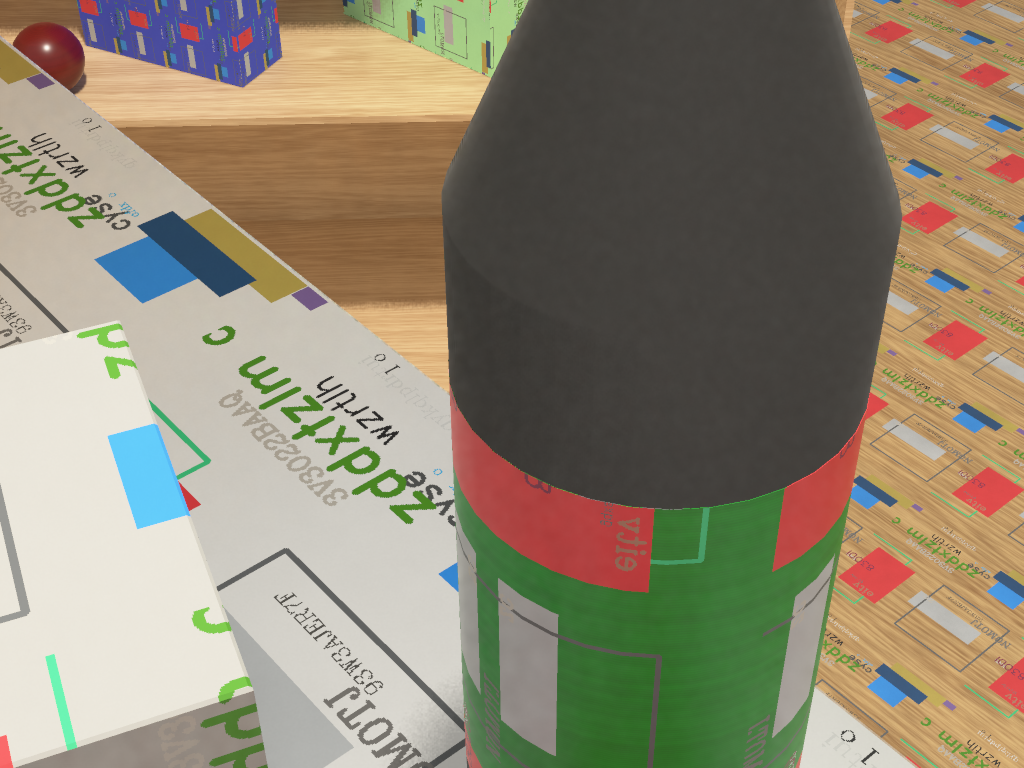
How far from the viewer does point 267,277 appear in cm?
55.2

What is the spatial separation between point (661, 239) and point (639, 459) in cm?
3.9

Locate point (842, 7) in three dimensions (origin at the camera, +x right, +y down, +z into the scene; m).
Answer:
(0.249, -0.284, 1.159)

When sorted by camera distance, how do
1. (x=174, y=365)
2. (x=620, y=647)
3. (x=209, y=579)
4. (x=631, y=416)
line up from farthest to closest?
(x=174, y=365)
(x=209, y=579)
(x=620, y=647)
(x=631, y=416)

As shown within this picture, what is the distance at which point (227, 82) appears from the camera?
1239 millimetres

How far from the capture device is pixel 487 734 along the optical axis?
1.044 ft

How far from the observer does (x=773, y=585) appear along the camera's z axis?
270 millimetres

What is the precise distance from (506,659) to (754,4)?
137 millimetres

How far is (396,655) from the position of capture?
1.376ft

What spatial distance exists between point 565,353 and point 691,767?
10.4 centimetres

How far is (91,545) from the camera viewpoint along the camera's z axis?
340mm

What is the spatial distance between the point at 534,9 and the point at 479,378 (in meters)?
0.061

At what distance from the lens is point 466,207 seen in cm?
24.3

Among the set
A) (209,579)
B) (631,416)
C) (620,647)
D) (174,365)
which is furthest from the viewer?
(174,365)

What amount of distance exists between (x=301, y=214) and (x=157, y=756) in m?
1.313

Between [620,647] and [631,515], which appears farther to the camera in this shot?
[620,647]

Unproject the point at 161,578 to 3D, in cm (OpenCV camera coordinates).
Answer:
(-7.6, 4.2, 33.2)

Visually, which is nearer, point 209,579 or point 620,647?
point 620,647

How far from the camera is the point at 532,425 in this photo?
0.249m

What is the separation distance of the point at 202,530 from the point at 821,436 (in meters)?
0.251

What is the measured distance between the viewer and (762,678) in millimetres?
287

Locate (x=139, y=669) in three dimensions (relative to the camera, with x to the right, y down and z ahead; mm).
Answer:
(-76, 58, 313)

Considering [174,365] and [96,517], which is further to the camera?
[174,365]
